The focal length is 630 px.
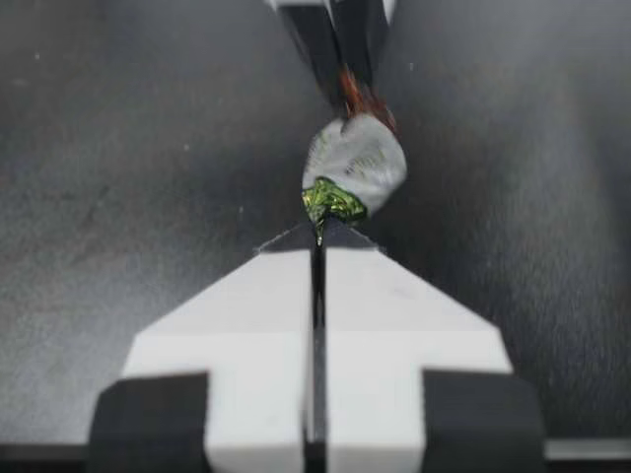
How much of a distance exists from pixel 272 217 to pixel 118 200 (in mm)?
107

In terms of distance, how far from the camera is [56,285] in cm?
39.2

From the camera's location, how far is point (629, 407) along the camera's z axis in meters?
0.299

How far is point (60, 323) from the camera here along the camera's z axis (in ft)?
1.242

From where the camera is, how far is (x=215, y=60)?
0.458 m

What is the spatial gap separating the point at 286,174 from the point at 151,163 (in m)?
0.096

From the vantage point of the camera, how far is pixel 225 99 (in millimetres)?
439

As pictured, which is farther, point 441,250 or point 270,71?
point 270,71

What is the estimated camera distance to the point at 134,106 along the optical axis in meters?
0.451

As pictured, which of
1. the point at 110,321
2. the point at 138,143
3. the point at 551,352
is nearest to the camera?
the point at 551,352

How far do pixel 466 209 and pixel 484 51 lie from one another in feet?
0.403

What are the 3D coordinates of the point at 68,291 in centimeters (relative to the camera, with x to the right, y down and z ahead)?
(-15.1, 2.8, 38.8)

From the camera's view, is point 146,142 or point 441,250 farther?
point 146,142

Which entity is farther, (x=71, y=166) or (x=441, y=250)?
(x=71, y=166)

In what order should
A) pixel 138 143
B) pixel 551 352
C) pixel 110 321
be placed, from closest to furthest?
pixel 551 352, pixel 110 321, pixel 138 143

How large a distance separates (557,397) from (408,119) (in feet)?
0.627

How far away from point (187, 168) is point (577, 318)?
25.3 centimetres

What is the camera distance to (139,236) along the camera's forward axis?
0.397 meters

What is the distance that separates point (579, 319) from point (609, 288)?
25mm

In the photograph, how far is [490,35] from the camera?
0.423 metres

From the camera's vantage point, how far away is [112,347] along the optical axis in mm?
365

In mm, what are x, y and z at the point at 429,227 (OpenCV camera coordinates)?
(68, -11, 364)

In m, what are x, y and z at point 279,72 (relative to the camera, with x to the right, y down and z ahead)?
(-0.023, -0.122, 0.441)
